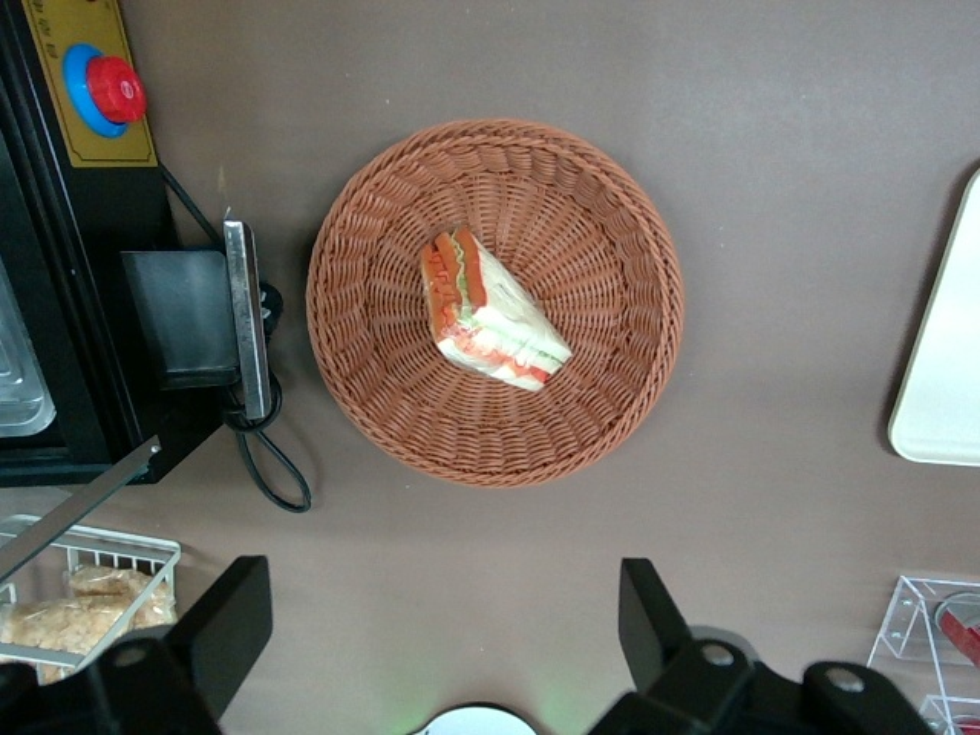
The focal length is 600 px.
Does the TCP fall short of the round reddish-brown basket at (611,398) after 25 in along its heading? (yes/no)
No.
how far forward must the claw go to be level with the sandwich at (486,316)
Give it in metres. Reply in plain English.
The axial distance from the jaws to the sandwich at (486,316) is 0.230 m.
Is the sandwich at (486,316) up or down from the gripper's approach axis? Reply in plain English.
In the gripper's frame, the vertical direction toward the sandwich at (486,316) is up.
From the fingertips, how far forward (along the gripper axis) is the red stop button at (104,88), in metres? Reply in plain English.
The approach depth from the fingertips to the red stop button at (104,88) is about 0.261 m.
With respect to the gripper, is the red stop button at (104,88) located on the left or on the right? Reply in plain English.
The side of the gripper that the red stop button at (104,88) is on is the left.
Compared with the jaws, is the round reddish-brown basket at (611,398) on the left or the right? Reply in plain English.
The lateral correction needed for the round reddish-brown basket at (611,398) is to the right.
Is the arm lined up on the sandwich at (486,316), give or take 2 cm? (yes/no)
No.
